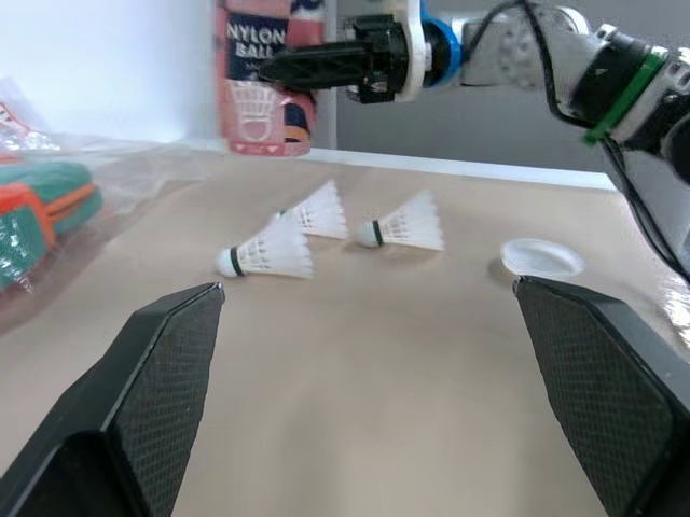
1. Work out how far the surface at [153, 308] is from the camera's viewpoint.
Roughly 7.9 cm.
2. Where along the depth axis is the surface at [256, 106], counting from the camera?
Roughly 33.0 cm.
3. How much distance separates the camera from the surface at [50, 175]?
Roughly 39.2 cm.
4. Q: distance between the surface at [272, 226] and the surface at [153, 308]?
Roughly 32.1 cm.
